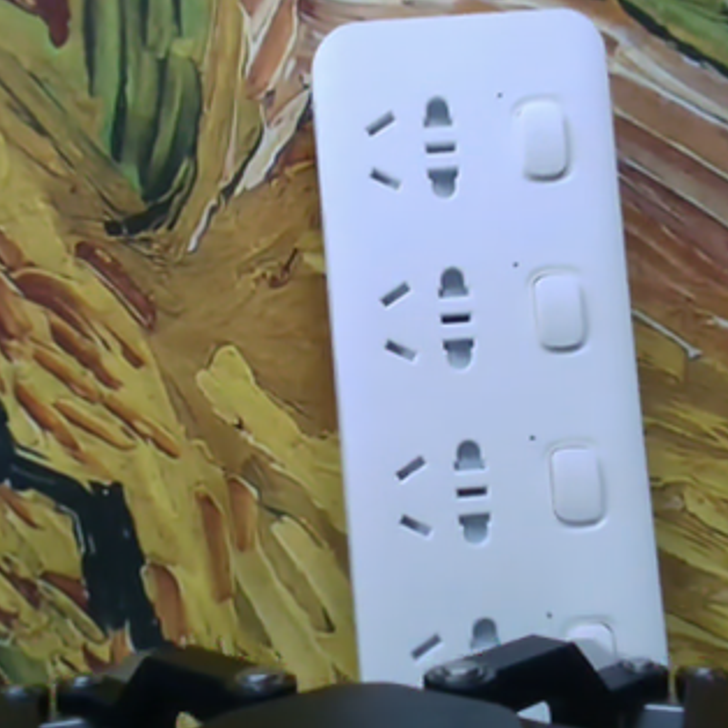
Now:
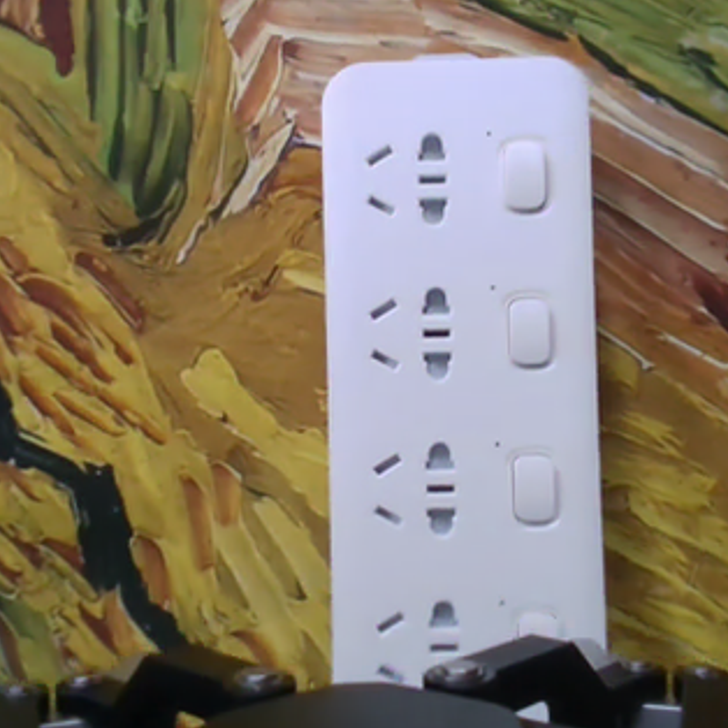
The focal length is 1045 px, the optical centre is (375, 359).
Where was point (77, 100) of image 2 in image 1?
[74, 73]
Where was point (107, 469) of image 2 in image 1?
[116, 488]
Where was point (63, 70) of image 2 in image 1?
[58, 40]
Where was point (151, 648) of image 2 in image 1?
hidden
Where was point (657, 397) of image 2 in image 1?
[707, 387]
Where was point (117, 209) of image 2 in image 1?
[121, 193]
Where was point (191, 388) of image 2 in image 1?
[206, 392]
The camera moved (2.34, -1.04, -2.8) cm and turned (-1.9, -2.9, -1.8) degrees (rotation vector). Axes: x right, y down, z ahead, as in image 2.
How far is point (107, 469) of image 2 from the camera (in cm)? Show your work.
In image 1: (116, 488)
Lens distortion: small
With the camera's turn undone = (116, 488) rotated by (1.9, 2.9, 1.8) degrees = (169, 444)
Disparity in x = 169 - 107 = 62 px
Pixels from centre = 169 - 375 = -206 px
Depth = (focal length · move right - pixels from centre · move ahead) / disparity = (1045 · 2.34 - (-206) · (-2.8)) / 62 = (2445.3 - 576.8) / 62 = 1868.5 / 62 = 30.1 cm
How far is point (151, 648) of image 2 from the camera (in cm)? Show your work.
In image 1: hidden, so can't triangulate
Depth by eye ≈ 30.7 cm
